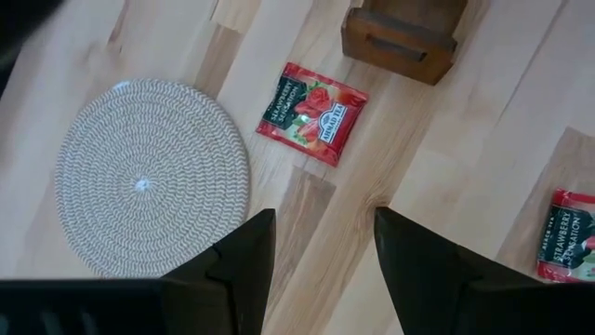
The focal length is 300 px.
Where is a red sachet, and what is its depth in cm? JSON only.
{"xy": [312, 112], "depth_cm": 25.0}
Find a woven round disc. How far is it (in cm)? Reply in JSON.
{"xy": [152, 168], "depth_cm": 27.2}
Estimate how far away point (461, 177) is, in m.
0.233
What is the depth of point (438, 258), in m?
0.068
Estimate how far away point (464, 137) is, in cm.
23.3
